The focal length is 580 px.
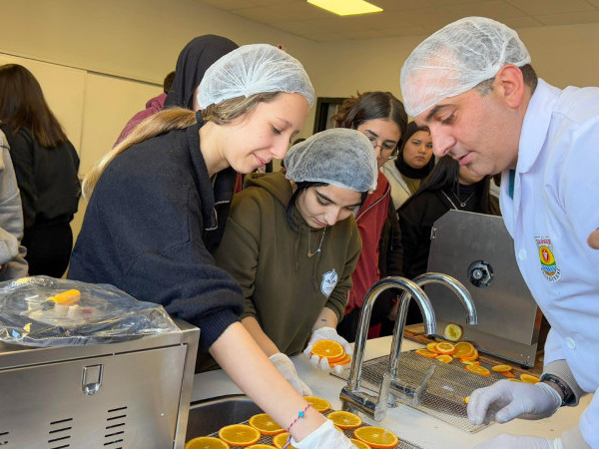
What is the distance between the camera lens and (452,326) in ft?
7.25

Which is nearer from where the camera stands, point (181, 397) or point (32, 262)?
point (181, 397)

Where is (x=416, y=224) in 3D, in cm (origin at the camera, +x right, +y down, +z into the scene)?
(56, 0, 278)

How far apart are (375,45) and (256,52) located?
5855 millimetres

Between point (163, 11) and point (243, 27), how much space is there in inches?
40.3

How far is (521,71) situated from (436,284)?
1081mm

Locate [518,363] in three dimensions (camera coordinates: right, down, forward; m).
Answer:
(0.76, 0.48, 2.04)

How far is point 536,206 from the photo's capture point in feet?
4.25

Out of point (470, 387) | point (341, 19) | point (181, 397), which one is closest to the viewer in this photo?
point (181, 397)

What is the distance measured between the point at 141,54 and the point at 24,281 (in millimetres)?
5116

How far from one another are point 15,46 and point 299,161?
4046 mm

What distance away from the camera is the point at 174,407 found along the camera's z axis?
1.00 metres

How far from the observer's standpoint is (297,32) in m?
7.01

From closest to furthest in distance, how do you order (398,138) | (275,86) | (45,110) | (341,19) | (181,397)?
1. (181,397)
2. (275,86)
3. (398,138)
4. (45,110)
5. (341,19)

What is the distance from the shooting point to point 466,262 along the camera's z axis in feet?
7.03

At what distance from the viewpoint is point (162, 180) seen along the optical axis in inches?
45.0

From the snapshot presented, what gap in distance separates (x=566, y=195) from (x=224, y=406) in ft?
3.03

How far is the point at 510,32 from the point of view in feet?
4.28

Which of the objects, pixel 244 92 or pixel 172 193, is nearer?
pixel 172 193

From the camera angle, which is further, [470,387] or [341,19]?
[341,19]

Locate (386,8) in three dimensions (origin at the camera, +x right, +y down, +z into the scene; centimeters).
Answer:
(83, -206, 557)

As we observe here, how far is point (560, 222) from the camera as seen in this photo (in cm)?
118

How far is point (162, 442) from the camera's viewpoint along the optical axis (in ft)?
3.29
